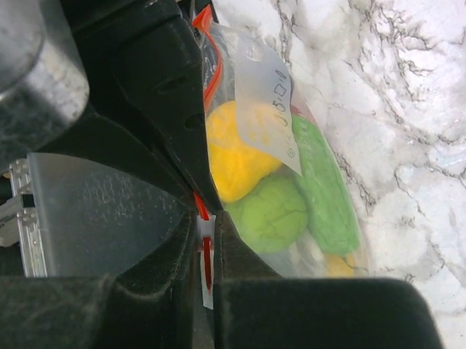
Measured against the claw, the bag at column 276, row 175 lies right.
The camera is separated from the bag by 0.286 m.
